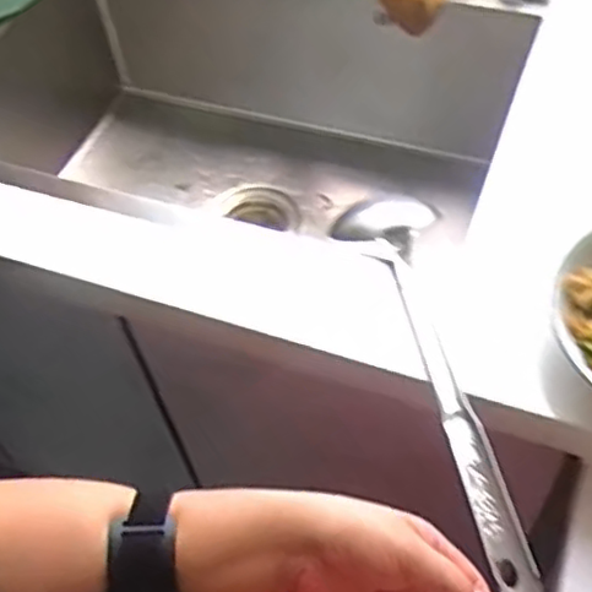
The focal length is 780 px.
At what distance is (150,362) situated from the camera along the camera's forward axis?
0.67 metres

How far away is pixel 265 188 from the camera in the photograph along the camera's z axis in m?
0.98

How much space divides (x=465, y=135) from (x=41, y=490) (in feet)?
3.47

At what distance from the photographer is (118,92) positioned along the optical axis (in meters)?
1.05

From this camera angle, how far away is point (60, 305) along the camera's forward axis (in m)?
0.69

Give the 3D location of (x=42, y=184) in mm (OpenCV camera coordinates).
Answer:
(-233, -102, 716)

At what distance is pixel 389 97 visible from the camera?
1.27m

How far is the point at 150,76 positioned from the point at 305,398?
640 millimetres

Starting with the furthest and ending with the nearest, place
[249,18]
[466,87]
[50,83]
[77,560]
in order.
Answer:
1. [466,87]
2. [249,18]
3. [50,83]
4. [77,560]

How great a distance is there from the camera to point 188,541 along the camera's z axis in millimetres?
421

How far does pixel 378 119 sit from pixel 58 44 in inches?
22.03

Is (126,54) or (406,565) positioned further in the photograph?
(126,54)

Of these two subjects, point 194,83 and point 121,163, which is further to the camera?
point 194,83

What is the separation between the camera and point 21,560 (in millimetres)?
405

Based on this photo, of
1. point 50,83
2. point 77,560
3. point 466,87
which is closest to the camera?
point 77,560

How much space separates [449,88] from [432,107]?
45 millimetres

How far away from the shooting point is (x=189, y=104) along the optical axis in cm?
109.5

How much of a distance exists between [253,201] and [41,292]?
1.212 ft

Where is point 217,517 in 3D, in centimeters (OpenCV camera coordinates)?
(-4.3, 12.3, 43.0)

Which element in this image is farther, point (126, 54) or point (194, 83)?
point (194, 83)

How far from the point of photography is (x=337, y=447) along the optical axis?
2.150 ft

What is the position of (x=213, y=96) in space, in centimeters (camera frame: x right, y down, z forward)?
(-12.4, -30.1, 118.0)

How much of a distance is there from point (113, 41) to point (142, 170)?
16.9cm
